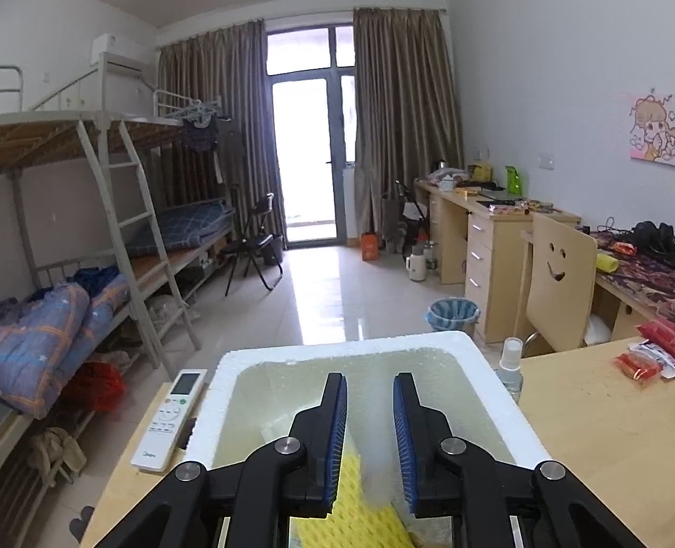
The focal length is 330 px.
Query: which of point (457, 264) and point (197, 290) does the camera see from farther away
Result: point (197, 290)
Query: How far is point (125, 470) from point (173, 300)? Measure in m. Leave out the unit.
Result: 1.85
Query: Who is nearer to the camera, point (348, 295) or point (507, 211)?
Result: point (507, 211)
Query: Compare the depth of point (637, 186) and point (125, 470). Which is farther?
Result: point (637, 186)
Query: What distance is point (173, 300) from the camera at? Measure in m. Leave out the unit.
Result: 1.94
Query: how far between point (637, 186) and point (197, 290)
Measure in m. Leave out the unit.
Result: 3.20
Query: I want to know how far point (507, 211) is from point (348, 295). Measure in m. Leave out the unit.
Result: 1.36
